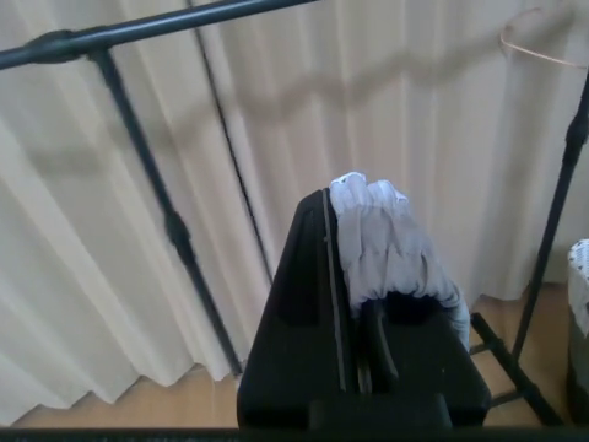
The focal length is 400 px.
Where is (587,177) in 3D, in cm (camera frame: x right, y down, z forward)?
(80.3, -12.0, 108.1)

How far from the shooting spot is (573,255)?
938 millimetres

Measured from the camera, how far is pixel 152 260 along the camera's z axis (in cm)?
104.7

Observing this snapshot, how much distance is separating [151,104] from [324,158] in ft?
1.242

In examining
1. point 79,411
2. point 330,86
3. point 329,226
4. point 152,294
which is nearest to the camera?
point 329,226

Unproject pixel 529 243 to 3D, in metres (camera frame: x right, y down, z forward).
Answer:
(0.701, 0.067, 1.184)

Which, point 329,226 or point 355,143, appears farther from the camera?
point 355,143

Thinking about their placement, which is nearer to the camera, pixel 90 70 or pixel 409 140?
pixel 90 70

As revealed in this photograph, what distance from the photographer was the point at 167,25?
1.535 feet

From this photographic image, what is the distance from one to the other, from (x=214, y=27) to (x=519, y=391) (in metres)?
1.213

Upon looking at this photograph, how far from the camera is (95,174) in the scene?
2.912 ft

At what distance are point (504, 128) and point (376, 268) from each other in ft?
3.283

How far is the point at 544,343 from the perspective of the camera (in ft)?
4.032

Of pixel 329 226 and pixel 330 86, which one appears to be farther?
pixel 330 86

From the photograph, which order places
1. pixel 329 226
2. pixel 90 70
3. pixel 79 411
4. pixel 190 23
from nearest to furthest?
pixel 329 226 → pixel 190 23 → pixel 90 70 → pixel 79 411

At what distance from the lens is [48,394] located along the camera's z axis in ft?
4.226

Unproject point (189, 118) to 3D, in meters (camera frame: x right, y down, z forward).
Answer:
(-0.215, -0.210, 0.833)

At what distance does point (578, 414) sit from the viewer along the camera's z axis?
102.3cm

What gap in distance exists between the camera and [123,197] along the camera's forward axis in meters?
0.913

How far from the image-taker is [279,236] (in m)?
1.029

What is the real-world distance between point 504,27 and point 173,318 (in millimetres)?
1125

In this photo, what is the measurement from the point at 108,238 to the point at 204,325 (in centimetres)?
37.7

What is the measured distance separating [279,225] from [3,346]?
2.739 ft
